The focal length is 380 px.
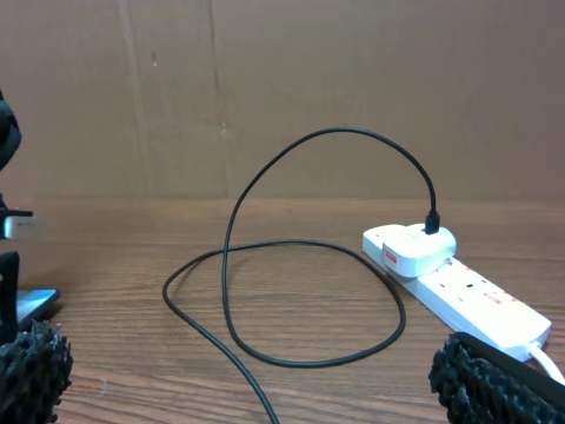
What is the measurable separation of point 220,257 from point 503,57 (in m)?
0.459

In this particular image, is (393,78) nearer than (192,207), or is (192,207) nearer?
(393,78)

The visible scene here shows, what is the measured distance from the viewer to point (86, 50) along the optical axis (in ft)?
1.907

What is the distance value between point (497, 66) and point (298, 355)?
466 millimetres

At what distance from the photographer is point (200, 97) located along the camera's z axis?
592 millimetres

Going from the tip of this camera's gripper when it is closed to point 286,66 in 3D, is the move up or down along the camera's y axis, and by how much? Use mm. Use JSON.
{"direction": "up", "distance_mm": 248}

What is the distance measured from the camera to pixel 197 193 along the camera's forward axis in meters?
0.660

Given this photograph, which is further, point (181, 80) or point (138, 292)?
point (181, 80)

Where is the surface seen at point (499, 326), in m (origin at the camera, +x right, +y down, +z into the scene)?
(0.177, 0.094, 0.321)

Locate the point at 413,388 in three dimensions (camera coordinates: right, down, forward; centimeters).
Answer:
(10.1, 13.6, 30.1)

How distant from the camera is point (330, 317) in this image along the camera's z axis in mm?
374

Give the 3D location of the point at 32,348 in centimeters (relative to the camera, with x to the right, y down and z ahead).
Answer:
(-5.3, 2.9, 7.8)

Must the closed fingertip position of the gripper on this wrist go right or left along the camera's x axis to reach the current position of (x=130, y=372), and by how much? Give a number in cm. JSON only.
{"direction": "left", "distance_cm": 12.5}

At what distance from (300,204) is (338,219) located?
0.255 ft

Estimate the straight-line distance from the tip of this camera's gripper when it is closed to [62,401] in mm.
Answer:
288

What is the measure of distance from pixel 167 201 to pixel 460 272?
462mm

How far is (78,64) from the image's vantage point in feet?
1.942

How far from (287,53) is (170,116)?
0.212m

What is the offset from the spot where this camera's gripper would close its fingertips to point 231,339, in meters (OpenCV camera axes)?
(-0.042, 0.084, 0.257)

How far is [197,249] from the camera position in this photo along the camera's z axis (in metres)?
0.500

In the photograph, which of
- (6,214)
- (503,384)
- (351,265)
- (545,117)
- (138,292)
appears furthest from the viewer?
(545,117)

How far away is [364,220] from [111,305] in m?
0.348

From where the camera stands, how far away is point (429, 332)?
1.158 feet

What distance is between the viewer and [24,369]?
0.074m

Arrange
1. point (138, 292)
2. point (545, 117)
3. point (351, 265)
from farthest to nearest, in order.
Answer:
point (545, 117) → point (351, 265) → point (138, 292)

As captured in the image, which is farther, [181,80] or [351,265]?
[181,80]

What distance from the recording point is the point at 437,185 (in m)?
0.606
